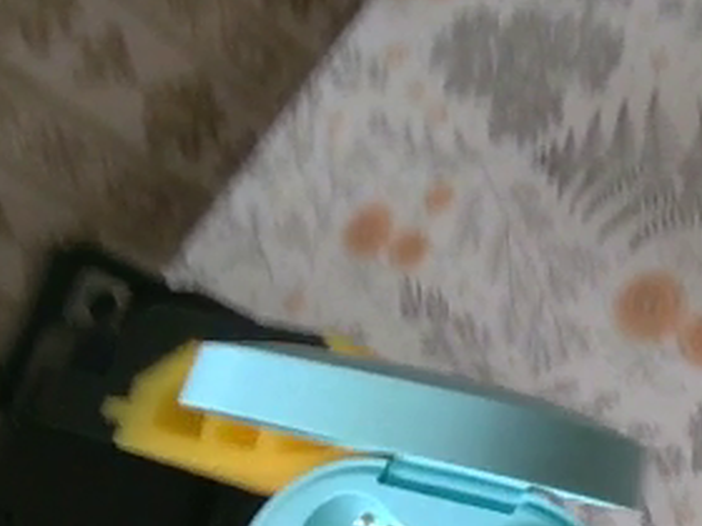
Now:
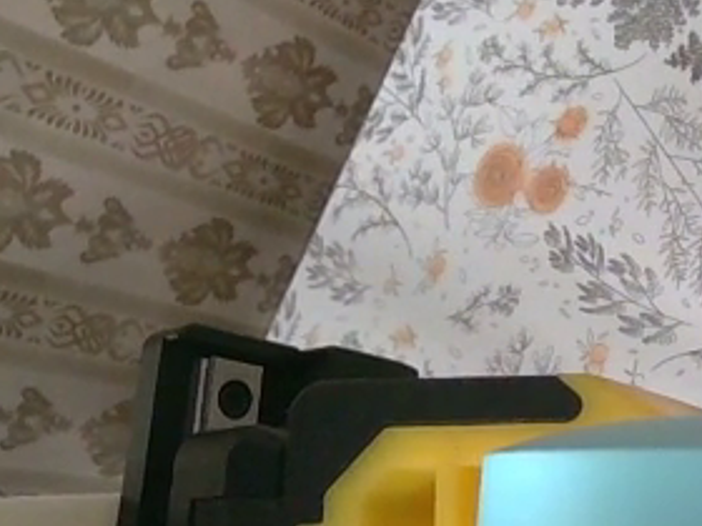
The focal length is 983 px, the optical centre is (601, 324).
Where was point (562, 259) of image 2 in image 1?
[411, 309]
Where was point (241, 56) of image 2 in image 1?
[144, 83]
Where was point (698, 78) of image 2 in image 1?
[552, 178]
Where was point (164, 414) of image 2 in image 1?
moved
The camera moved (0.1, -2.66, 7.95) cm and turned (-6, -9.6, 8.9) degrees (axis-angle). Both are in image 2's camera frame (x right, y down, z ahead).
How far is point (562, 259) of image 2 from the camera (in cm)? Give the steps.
In image 1: (411, 309)
Lens distortion: small
Without the rotation = (411, 309) rotated by (6, 9.6, -8.9) degrees = (569, 224)
Shift in y = 224 − 259 = -35 px
Pixels from centre = 224 − 324 = -100 px
Depth = (focal length × move down − pixels from centre × move ahead) / shift = (983 × (-2.66) − (-100) × 7.95) / (-35) = (-2614.78 − (-795)) / (-35) = -1819.78 / (-35) = 52.0 cm
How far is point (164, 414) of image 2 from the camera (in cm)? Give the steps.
In image 1: it moved, so can't triangulate
Estimated depth ≈ 14.1 cm
